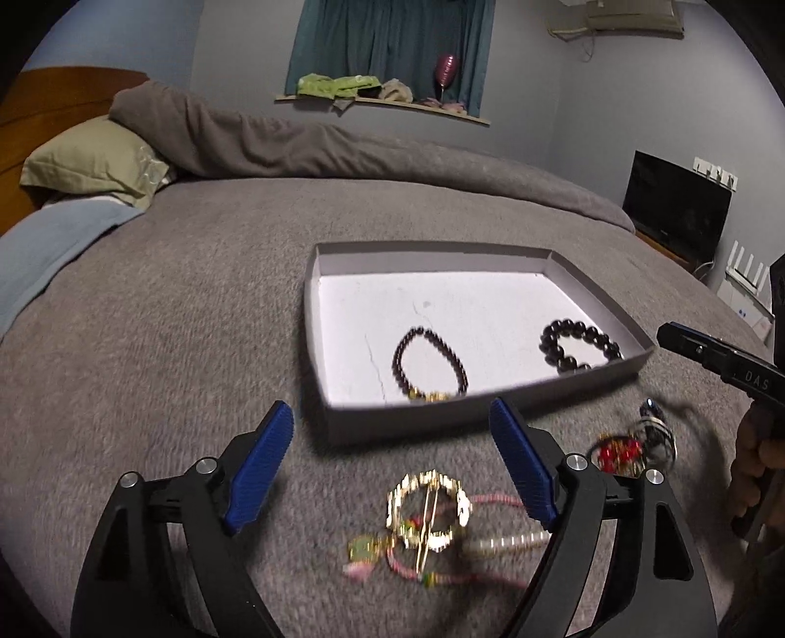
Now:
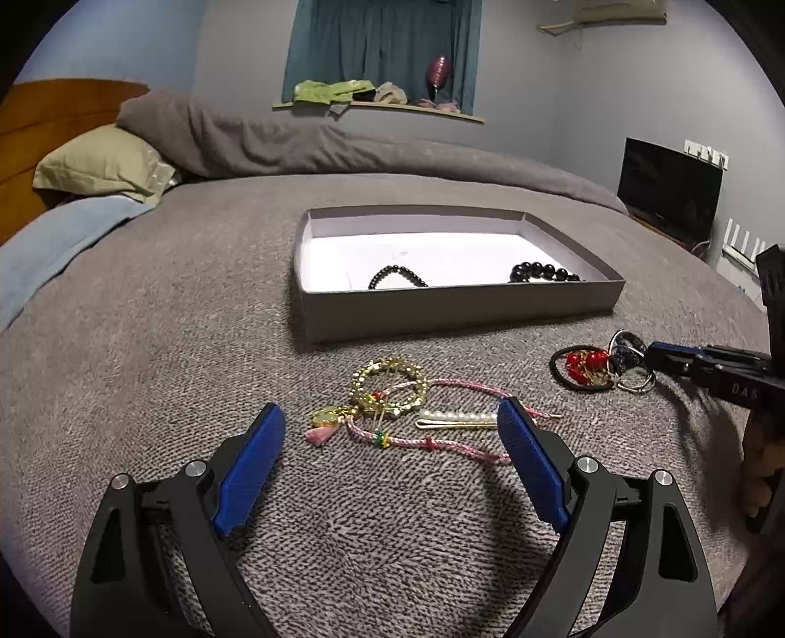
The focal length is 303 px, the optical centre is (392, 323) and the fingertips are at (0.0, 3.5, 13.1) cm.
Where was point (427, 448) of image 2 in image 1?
[471, 583]
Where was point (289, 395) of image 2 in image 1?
[316, 517]
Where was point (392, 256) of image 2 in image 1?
[414, 310]
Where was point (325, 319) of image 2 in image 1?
[350, 428]
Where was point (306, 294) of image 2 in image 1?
[331, 408]
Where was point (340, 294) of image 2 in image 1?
[369, 409]
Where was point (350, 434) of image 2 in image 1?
[391, 569]
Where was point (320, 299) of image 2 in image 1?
[347, 414]
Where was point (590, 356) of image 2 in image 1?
[624, 453]
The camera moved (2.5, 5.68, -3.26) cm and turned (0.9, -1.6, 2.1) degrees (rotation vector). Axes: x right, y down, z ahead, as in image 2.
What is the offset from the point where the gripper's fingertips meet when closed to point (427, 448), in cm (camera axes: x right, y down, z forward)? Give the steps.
In image 1: (471, 583)
Lens distortion: too large to triangulate
Depth ≈ 12.2 cm
Right of the camera ≈ 1.5 cm
Down from the camera ≈ 5.4 cm
From the fingertips = (right, down, depth) - fingertips = (1.5, 5.4, 12.2) - (0.0, 3.5, 13.1) = (1.5, 1.9, -0.9) cm
Between the fingers? maybe
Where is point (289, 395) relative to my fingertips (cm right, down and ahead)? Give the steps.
In image 1: (316, 517)
Lens distortion: too large to triangulate
Depth ≈ 14.5 cm
Right of the camera ≈ -5.3 cm
Down from the camera ≈ 3.7 cm
From the fingertips = (right, down, depth) - fingertips = (-5.3, 3.7, 14.5) - (0.0, 3.5, 13.1) = (-5.3, 0.2, 1.4) cm
Between the fingers? no
